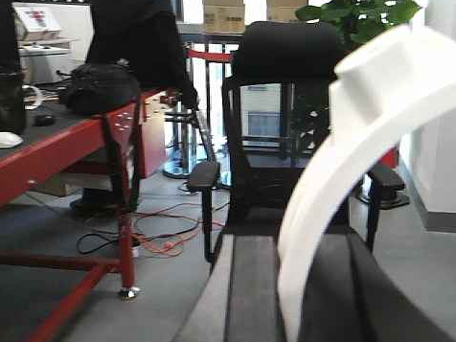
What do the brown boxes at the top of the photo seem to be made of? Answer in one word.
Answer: Cardboard
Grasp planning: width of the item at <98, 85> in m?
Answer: about 0.17m
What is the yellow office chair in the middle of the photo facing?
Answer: The office chair in the middle is black, not yellow.
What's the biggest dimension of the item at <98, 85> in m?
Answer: about 0.28m
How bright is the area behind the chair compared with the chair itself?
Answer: Much brighter
